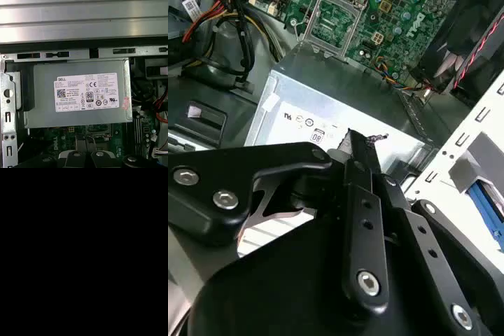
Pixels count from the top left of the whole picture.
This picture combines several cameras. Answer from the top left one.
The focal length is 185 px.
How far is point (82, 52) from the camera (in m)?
0.214
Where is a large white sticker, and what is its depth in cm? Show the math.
Position in the image: (87, 91)
Endpoints: (54, 94), (118, 90)
Apparent size = sqrt((118 - 54)^2 + (94 - 90)^2) = 64 px
Real size ≈ 7.8 cm
Distance = focal length * real size / apparent size = 185 * 7.8 / 64 = 22.5 cm
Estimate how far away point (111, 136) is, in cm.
35.6
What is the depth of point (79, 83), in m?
0.222
